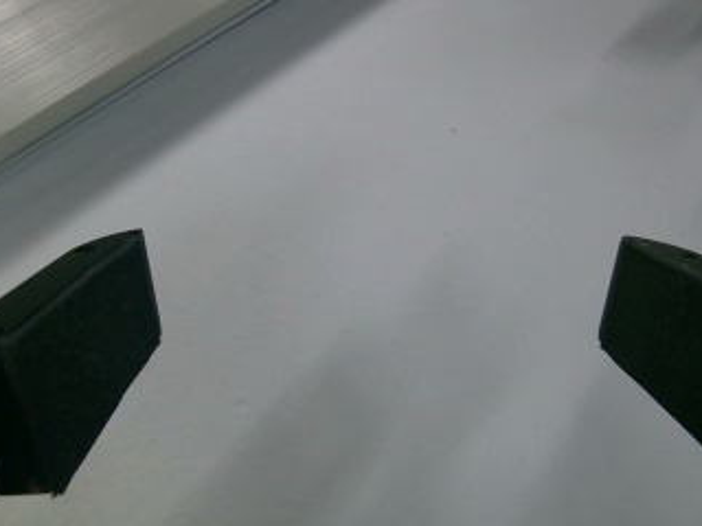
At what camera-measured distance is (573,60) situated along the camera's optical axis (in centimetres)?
22.9

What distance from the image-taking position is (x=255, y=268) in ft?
0.564

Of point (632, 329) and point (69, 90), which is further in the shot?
point (69, 90)

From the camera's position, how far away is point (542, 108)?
21.3 cm

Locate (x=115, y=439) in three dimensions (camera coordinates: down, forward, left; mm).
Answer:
(53, 143, 71)

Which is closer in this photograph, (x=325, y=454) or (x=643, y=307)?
(x=643, y=307)

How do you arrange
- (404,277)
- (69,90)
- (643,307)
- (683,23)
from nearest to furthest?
(643,307) → (404,277) → (69,90) → (683,23)

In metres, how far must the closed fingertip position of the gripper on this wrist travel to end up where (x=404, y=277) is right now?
0.060

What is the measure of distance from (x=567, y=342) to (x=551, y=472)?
0.138ft

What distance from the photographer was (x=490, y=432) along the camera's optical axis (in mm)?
144

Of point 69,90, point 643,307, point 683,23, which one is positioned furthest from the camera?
point 683,23

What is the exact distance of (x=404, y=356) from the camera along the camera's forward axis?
15.6 cm

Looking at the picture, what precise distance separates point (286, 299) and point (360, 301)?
0.085ft

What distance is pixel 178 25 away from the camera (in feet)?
0.714

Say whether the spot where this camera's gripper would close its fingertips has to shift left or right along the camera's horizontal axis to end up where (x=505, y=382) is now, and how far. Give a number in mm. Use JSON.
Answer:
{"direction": "right", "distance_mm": 40}

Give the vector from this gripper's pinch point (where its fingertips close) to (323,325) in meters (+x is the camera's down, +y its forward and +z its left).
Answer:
(0.019, 0.049, 0.018)

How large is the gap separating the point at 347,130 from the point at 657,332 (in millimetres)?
152

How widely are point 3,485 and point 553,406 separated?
5.50 inches

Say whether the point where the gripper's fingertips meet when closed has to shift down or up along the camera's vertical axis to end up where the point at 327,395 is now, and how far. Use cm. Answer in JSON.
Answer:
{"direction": "down", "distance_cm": 4.0}

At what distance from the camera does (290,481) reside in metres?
0.137

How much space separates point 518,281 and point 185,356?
118 mm

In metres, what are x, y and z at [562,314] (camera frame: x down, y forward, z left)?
(0.018, 0.164, -0.073)

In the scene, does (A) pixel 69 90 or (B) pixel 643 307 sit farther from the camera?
(A) pixel 69 90

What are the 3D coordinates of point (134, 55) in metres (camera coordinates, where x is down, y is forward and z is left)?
(-0.091, 0.207, 0.095)

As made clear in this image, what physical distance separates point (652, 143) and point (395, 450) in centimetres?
16.9

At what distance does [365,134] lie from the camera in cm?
20.5

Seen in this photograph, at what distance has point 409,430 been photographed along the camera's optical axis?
14.4cm
